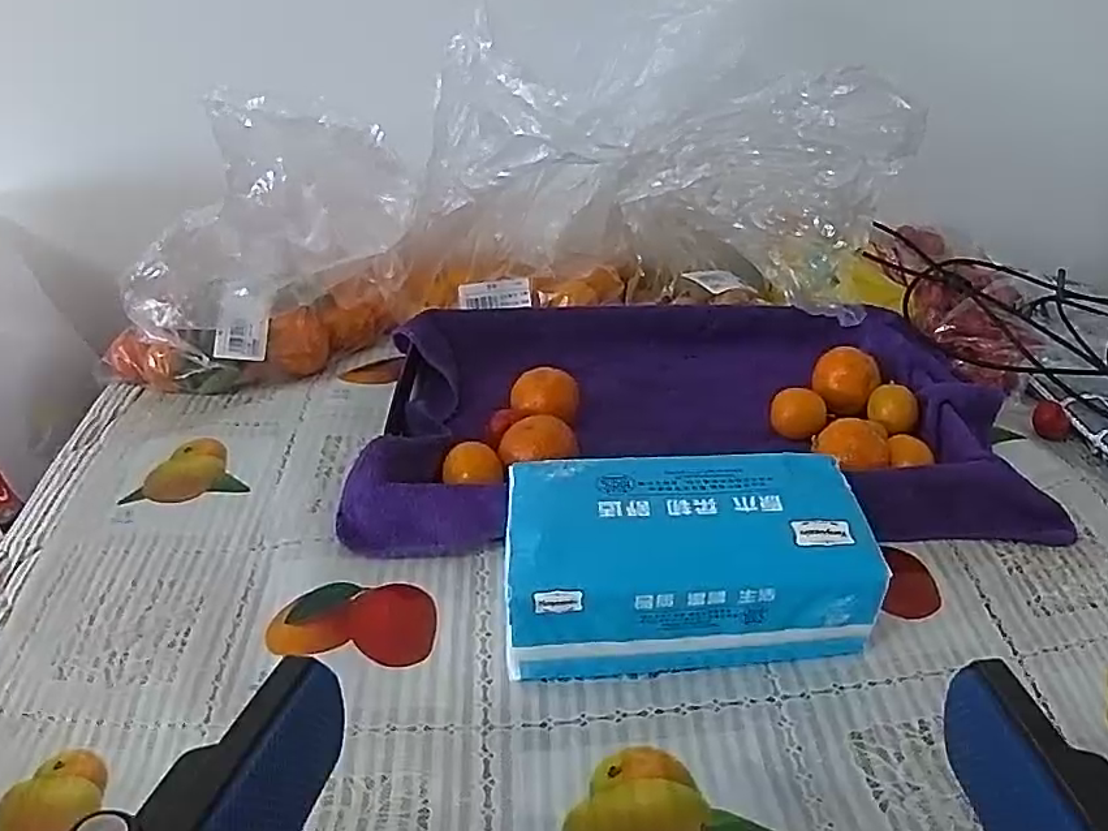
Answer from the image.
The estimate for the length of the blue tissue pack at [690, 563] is 15.3 centimeters.
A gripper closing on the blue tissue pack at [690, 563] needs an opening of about 9.4 centimeters.
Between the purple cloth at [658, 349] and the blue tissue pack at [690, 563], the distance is 27.5 centimeters.
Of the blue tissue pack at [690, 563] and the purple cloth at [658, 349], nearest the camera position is the blue tissue pack.
